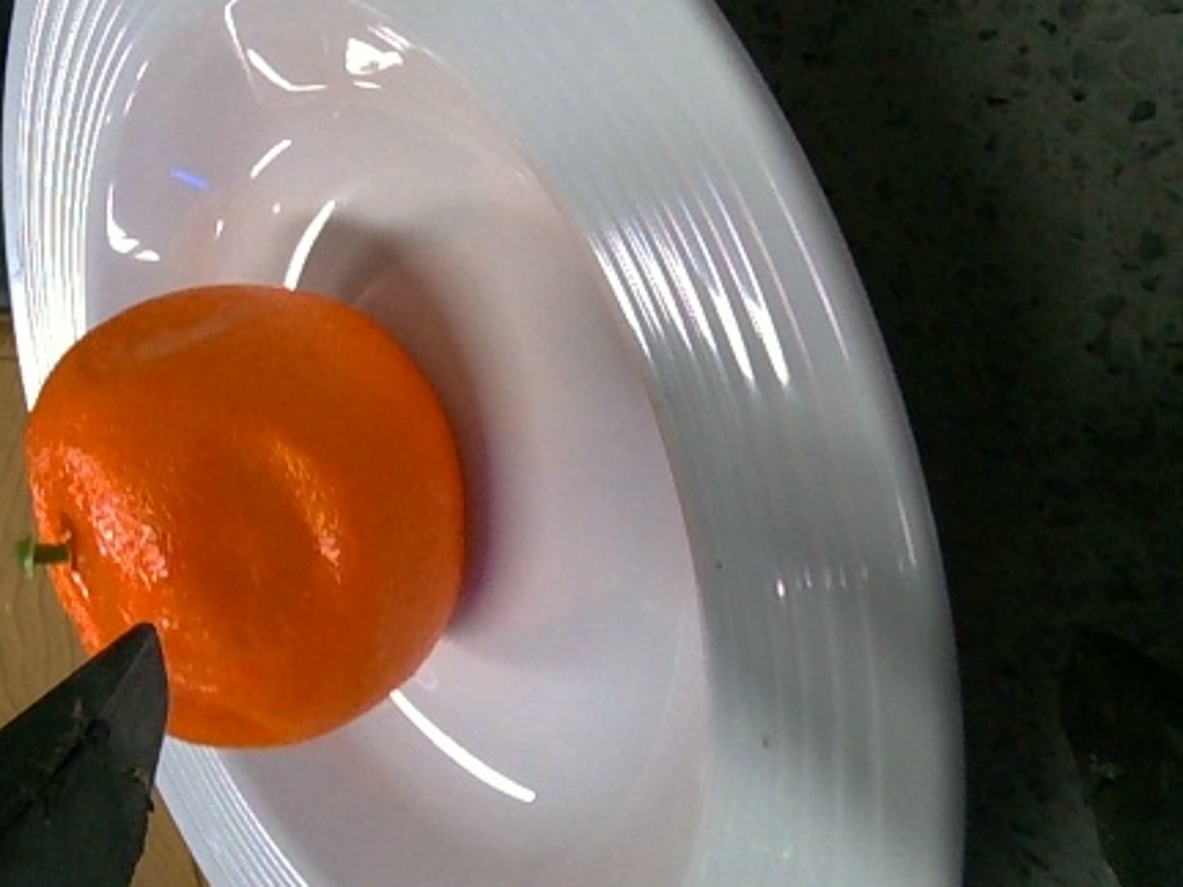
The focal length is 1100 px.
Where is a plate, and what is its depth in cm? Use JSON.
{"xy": [355, 45], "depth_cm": 15.0}
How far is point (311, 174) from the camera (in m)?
0.18
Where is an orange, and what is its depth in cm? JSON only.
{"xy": [245, 484], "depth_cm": 15.0}
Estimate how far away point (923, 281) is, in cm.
11.7
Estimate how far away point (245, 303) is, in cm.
17.0
